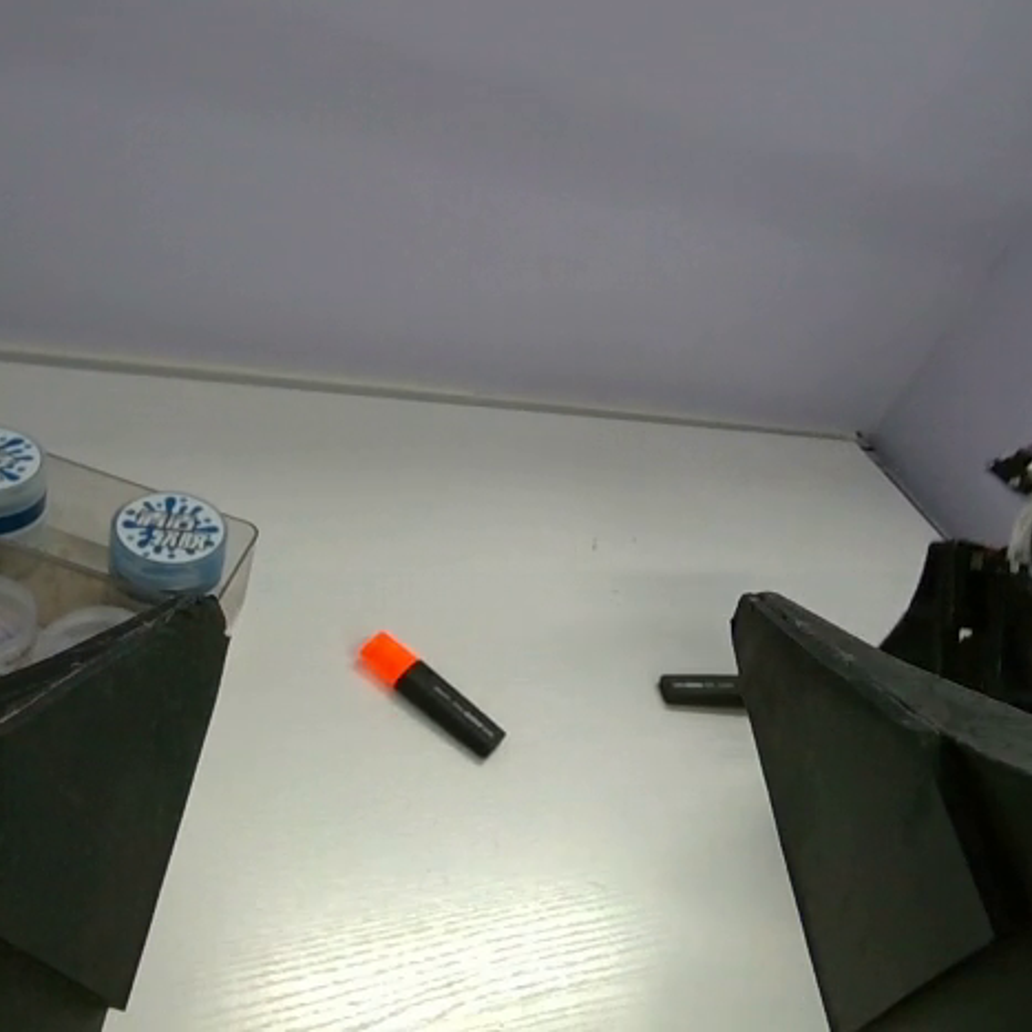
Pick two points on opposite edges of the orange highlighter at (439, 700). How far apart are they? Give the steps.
Actual span ≈ 10.5 cm
Opposite edges: (368, 643), (495, 745)
Apparent span = √((495 − 368)² + (745 − 643)²) = 163 px
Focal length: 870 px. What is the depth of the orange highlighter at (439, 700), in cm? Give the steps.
Distance from the camera = focal length × actual span / apparent span = 870 × 10.5 / 163 = 56.0 cm
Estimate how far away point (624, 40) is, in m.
0.685
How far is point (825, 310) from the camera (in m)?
0.941
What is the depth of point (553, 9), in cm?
65.4
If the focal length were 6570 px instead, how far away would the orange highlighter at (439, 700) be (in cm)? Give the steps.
Distance from the camera = focal length × actual span / apparent span = 6570 × 10.5 / 163 = 423.2 cm
